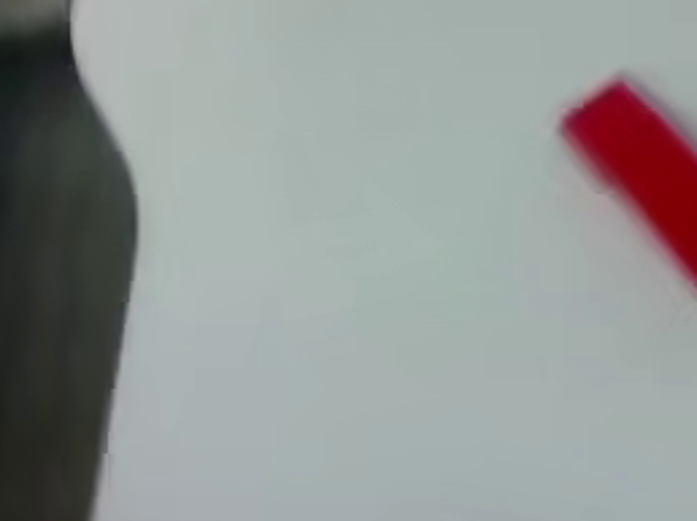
point (463, 120) depth estimate ... 34.5cm
point (63, 71) distance from viewpoint ... 131.9cm
dist point (63, 71) to point (58, 136) ... 5.9cm
point (198, 295) depth from viewpoint ... 34.0cm
closest between point (58, 136) and point (171, 379) ... Point (171, 379)
point (636, 298) camera range ... 31.6cm
